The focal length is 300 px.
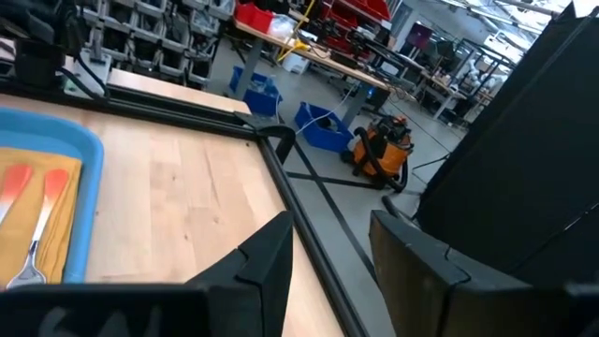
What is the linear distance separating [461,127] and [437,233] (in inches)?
161.14

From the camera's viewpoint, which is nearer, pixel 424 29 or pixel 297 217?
pixel 297 217

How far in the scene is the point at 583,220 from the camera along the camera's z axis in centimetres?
143.0

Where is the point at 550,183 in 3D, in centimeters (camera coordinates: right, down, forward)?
(137.8, 7.3, 164.0)

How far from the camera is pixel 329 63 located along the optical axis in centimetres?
232.4

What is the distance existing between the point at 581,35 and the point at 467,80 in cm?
378.3

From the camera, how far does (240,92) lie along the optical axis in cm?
257.1

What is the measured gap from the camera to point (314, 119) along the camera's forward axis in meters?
2.84

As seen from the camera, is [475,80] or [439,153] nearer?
[439,153]

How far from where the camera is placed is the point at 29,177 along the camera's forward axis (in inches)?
12.88

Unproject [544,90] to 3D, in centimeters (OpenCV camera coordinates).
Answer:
(157.3, -51.9, 192.3)

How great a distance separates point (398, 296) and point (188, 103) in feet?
2.01

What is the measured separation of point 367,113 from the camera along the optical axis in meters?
4.34

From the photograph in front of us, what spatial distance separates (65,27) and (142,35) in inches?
65.68

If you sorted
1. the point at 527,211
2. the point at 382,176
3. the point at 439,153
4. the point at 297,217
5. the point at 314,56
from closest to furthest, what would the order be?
the point at 297,217 → the point at 527,211 → the point at 314,56 → the point at 382,176 → the point at 439,153

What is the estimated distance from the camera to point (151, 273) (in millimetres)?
317

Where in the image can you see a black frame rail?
[282,159]

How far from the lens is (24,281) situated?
248mm
